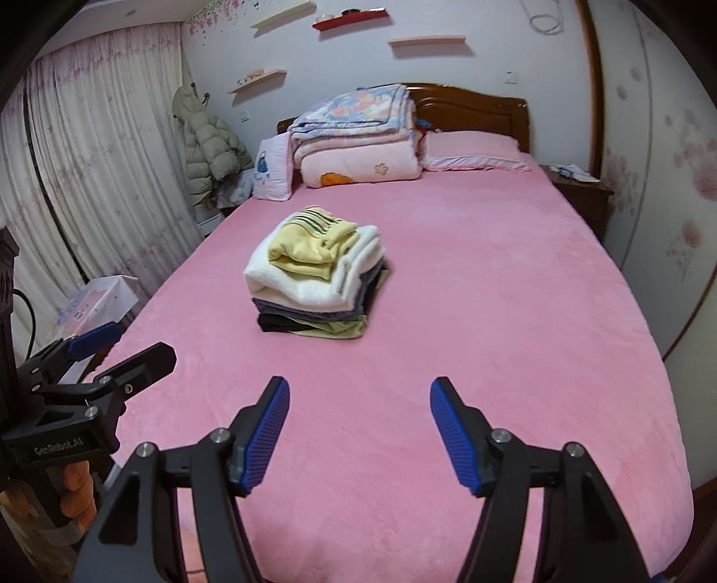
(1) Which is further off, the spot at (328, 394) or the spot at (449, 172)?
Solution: spot at (449, 172)
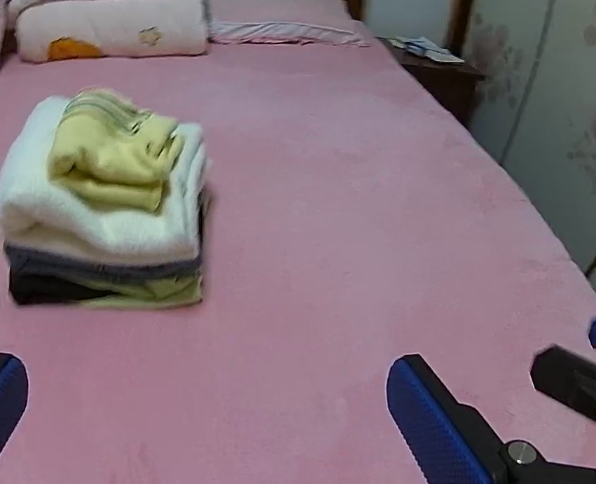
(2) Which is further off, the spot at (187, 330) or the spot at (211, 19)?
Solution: spot at (211, 19)
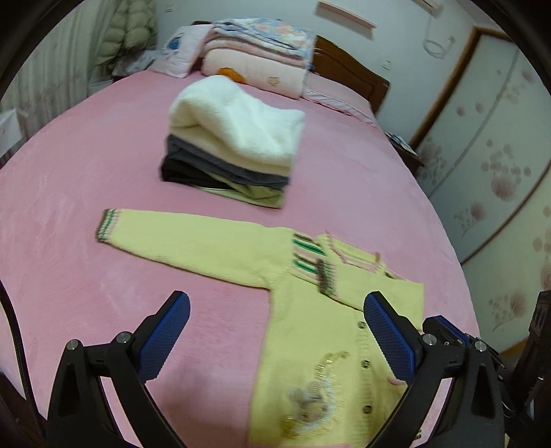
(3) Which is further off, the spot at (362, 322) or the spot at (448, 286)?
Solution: spot at (448, 286)
